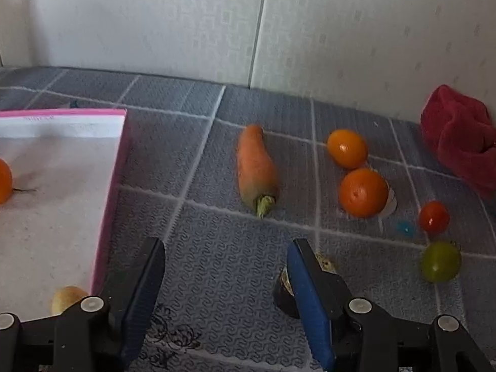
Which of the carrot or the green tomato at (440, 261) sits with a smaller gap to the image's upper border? The carrot.
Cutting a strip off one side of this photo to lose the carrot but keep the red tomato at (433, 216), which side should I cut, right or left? Left.
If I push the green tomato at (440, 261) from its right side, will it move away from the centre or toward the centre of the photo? Toward the centre.
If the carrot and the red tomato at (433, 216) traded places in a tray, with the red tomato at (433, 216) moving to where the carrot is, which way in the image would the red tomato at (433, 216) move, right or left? Left.
